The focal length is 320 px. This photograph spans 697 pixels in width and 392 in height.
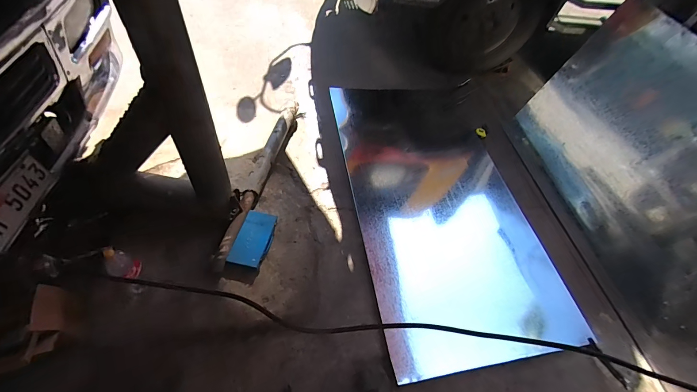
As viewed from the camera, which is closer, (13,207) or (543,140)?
(13,207)

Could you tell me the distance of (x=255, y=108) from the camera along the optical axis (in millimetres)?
2080

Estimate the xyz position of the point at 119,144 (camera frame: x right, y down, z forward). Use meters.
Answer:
(-0.893, -0.203, 1.247)

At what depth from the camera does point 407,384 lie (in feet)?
4.148

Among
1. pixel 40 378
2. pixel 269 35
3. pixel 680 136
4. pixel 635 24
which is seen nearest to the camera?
pixel 40 378

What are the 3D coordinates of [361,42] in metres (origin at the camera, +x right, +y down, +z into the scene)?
(0.091, -1.107, 2.309)

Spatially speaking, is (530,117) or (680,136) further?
(530,117)

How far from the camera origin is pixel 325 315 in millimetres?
1444

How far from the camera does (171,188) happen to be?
4.709ft

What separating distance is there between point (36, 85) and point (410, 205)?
1613mm

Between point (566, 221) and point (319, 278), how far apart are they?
1.456m

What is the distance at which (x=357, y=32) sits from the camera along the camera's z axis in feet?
7.507

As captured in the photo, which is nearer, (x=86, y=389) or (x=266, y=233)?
(x=86, y=389)

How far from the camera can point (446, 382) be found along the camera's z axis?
1279mm

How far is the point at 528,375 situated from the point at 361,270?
820 mm

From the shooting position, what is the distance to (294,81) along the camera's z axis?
2282 millimetres

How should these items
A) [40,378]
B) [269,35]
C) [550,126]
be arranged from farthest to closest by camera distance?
[269,35] > [550,126] > [40,378]

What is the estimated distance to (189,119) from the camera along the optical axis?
1130 mm

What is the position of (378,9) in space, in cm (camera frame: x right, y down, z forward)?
(19.4, -119.2, 204.9)

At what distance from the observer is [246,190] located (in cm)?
161.5

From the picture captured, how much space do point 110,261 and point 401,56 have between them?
209.7cm

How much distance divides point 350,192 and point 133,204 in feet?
3.434

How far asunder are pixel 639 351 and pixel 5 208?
2.483m
